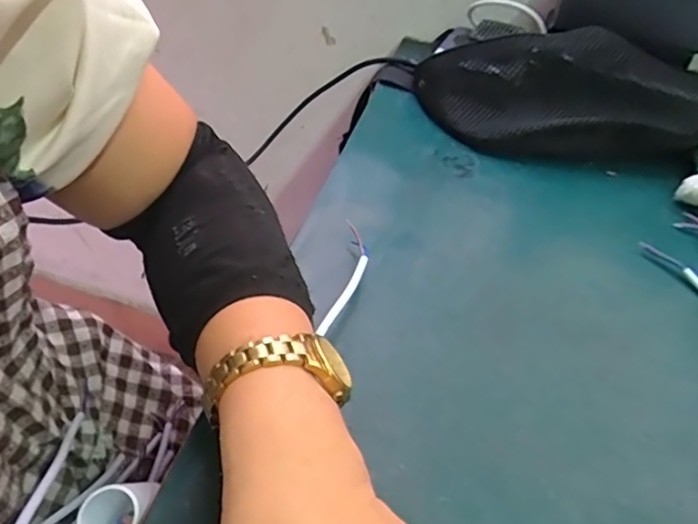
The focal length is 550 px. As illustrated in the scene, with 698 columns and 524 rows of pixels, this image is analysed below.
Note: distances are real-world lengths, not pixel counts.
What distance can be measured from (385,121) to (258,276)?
0.971 feet

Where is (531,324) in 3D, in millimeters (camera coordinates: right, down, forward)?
(111, 38, 334)

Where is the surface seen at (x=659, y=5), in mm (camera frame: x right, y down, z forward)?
(245, -202, 453)

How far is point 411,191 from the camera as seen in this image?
0.424m

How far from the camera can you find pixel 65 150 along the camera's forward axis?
23.0cm

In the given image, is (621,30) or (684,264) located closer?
(684,264)

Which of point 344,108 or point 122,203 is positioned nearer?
point 122,203

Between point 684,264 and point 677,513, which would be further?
point 684,264

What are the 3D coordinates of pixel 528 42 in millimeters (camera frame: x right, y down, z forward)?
(148, -180, 466)

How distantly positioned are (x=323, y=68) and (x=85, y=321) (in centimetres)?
42.4

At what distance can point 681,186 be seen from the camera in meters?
0.428

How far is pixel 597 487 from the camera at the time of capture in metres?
0.260

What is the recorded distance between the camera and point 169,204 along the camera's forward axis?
0.941ft

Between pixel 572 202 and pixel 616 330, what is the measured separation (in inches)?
5.05

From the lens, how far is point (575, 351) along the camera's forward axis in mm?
321

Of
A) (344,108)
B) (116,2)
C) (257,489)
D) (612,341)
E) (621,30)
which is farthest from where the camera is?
(344,108)

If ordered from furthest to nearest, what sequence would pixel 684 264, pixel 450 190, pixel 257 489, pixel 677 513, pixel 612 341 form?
pixel 450 190, pixel 684 264, pixel 612 341, pixel 677 513, pixel 257 489

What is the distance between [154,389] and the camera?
41.9cm

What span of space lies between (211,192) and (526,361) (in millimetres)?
200

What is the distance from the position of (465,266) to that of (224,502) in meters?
0.240

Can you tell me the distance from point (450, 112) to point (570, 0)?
6.25 inches

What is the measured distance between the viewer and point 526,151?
1.520 ft

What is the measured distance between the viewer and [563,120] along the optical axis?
1.495 ft
